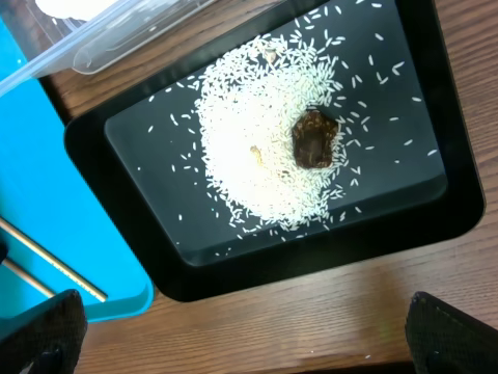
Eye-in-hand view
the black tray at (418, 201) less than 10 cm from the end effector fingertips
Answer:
no
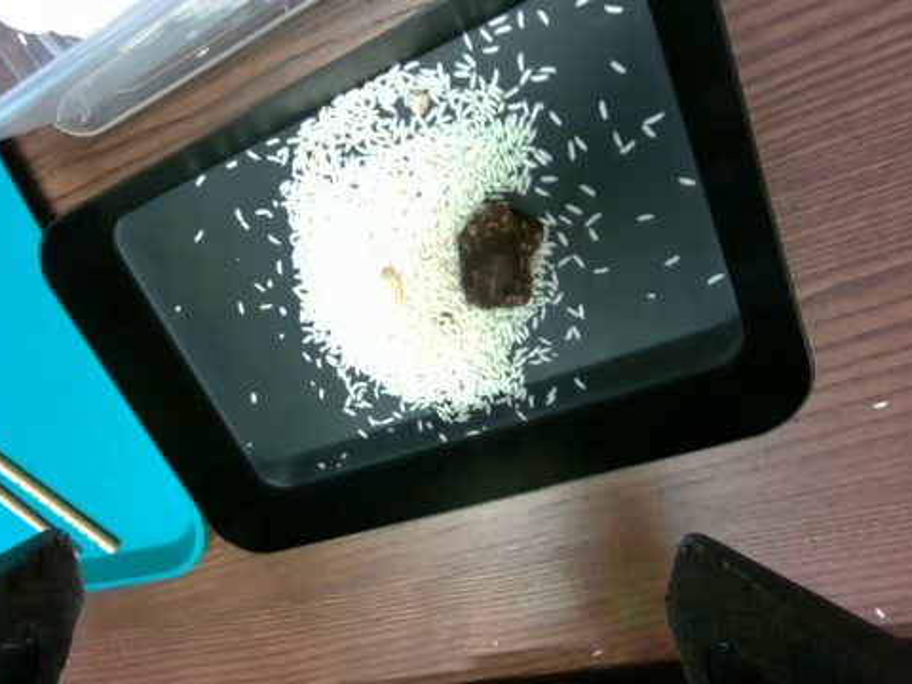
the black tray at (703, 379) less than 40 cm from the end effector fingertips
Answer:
yes
